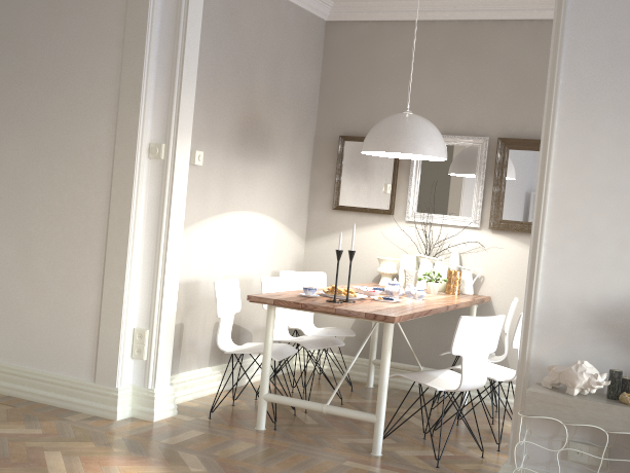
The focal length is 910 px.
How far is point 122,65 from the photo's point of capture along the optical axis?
195 inches

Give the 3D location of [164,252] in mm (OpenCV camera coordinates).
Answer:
(-830, 88, 5009)

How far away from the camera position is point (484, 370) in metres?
4.82

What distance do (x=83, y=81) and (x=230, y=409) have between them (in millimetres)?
2103

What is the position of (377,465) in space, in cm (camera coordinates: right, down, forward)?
(31, 115, 458)

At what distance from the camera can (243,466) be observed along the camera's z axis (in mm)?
4324

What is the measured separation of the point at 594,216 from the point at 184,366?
2681 mm

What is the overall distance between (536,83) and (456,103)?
1.85ft

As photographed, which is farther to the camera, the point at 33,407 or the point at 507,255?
the point at 507,255

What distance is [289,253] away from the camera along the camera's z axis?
6766mm

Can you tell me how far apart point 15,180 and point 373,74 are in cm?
279

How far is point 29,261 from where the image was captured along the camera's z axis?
524 cm

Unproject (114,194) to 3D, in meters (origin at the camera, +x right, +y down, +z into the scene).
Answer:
(-1.10, -0.23, 4.98)

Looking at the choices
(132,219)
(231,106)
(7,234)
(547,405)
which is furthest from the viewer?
(231,106)

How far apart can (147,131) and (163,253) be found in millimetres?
680

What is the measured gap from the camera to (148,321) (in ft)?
16.5

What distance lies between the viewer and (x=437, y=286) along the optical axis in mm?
6128

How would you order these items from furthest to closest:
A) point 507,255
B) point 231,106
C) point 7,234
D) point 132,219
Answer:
1. point 507,255
2. point 231,106
3. point 7,234
4. point 132,219

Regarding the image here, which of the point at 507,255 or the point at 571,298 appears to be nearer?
the point at 571,298

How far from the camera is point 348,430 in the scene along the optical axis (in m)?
5.24

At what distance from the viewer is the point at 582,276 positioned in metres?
4.09

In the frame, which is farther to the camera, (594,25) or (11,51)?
(11,51)

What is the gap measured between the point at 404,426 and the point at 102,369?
182 cm
